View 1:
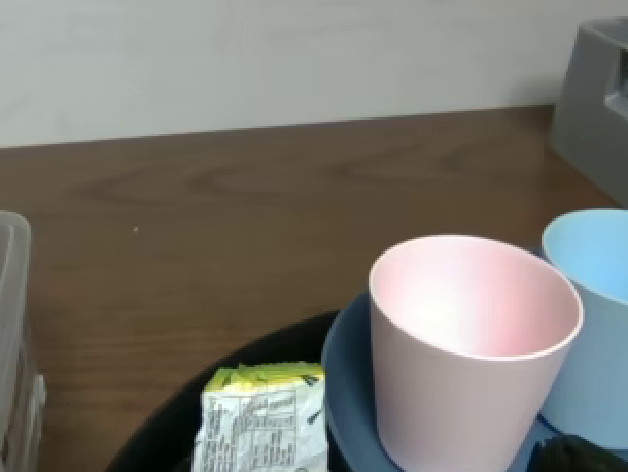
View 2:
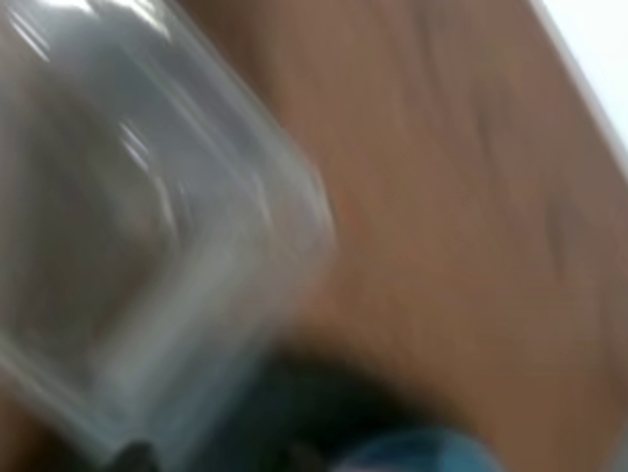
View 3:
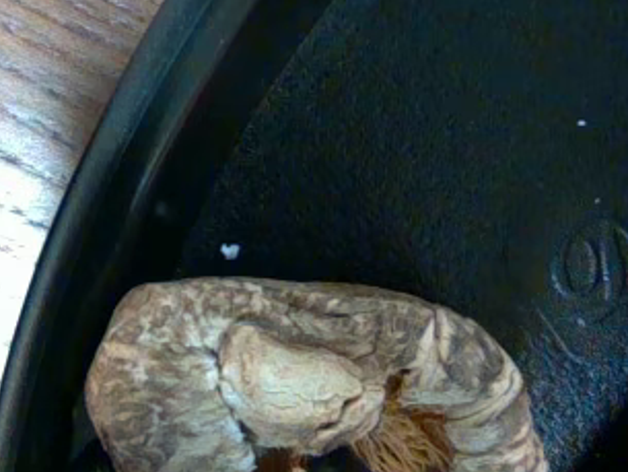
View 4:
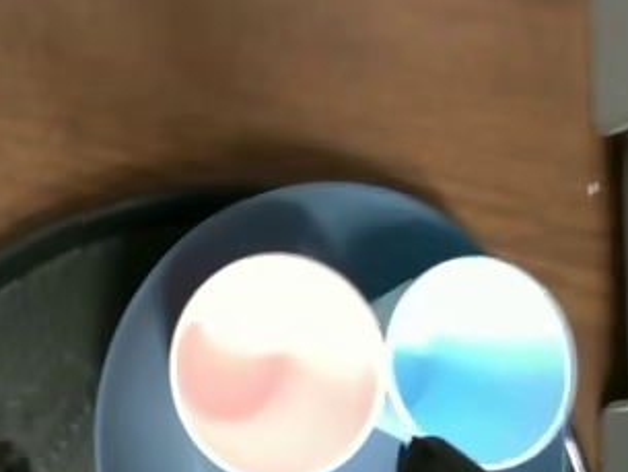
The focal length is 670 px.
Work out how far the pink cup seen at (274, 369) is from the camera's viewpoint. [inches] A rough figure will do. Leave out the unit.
10
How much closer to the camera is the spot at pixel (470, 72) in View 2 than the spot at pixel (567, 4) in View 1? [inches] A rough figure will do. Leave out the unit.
6
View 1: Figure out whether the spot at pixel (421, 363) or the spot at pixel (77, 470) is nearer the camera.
spot at pixel (421, 363)
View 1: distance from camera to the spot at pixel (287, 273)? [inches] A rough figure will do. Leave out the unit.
17
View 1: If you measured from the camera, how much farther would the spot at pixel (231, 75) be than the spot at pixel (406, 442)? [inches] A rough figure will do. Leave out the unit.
12
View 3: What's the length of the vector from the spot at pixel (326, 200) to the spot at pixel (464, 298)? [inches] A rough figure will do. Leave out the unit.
1
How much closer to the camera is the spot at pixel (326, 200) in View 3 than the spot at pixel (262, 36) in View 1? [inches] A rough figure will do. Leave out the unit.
19
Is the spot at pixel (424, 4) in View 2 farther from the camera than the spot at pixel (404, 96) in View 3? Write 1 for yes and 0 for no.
1
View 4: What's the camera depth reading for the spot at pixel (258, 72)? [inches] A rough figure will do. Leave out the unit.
14
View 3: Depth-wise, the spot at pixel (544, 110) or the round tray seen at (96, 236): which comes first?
round tray seen at (96, 236)
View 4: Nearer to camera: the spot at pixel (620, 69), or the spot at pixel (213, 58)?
spot at pixel (213, 58)
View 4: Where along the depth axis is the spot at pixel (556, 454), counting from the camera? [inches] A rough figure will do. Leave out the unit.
12
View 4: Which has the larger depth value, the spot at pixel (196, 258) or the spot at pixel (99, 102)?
spot at pixel (99, 102)
